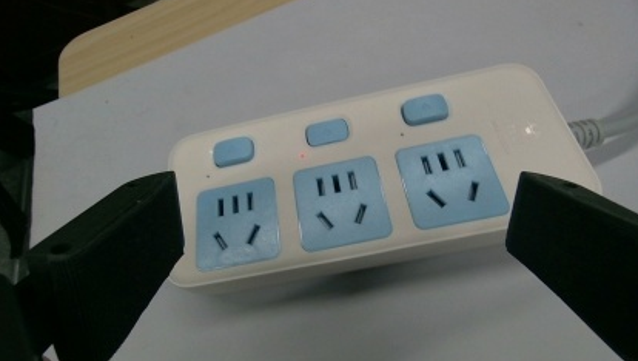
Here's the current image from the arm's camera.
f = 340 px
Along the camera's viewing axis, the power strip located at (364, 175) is 0.131 metres out.
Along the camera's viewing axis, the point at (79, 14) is 1.026 metres out.
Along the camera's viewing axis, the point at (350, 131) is 0.141 metres out.
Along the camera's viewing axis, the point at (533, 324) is 0.126 metres out.
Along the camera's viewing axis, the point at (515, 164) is 0.123 metres out.
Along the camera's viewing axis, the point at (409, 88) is 0.145 metres out.
